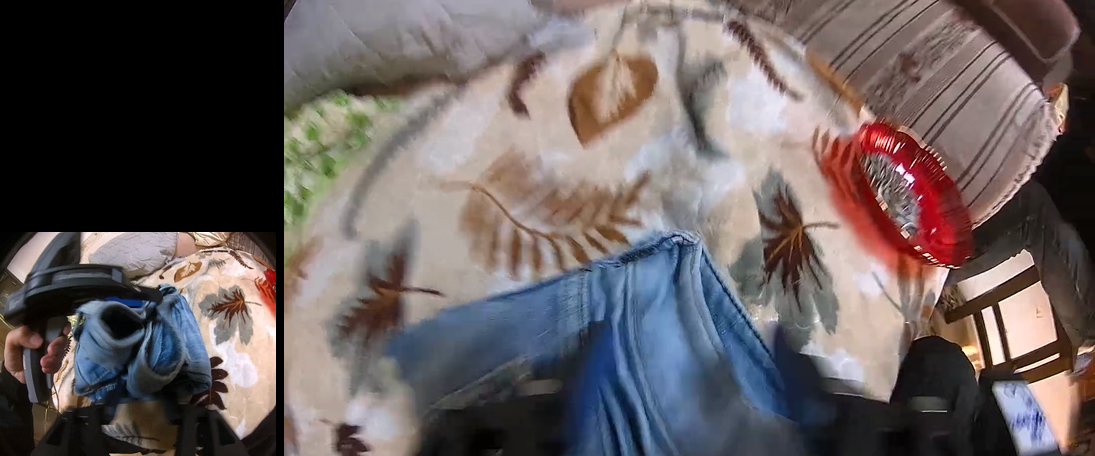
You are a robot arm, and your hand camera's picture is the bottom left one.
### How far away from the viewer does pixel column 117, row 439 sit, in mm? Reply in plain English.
In this image, the depth of pixel column 117, row 439 is roughly 148 mm.

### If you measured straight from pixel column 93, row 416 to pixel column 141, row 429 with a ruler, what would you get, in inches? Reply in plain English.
The estimated distance from pixel column 141, row 429 to pixel column 93, row 416 is 4 in.

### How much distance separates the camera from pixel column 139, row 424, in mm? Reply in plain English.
Pixel column 139, row 424 appears at a camera distance of 133 mm.

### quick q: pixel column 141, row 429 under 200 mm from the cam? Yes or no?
Yes

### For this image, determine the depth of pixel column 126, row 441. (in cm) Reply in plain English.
Seen from the camera, pixel column 126, row 441 lies at a depth of 14 cm.

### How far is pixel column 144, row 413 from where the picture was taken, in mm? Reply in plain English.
From the lens, pixel column 144, row 413 is about 136 mm away.

